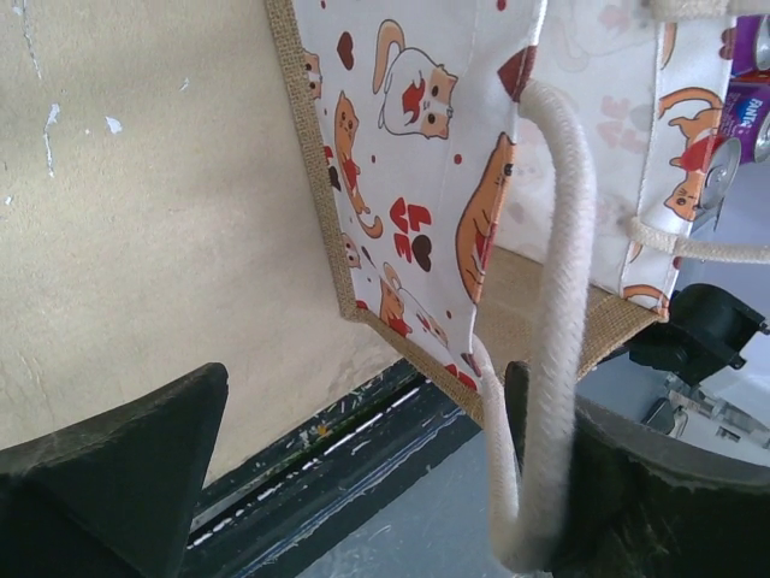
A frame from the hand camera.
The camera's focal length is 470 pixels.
- Identify whether the purple beverage can near (747, 102) is left or right of the gripper in the image.
= right
- How far to go forward till I'm level with the purple beverage can near (747, 102) (m)?
= 0.267
